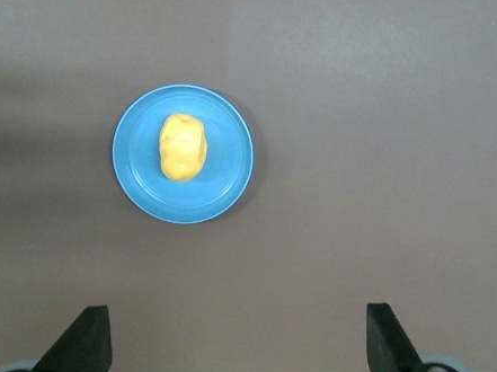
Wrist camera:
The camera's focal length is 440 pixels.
Estimate the physical length of the yellow potato near 182,147 from the picture. [cm] Just the number.
9.1

How wide is the yellow potato near 182,147 from the gripper's point of view? [cm] Just the number.
6.3

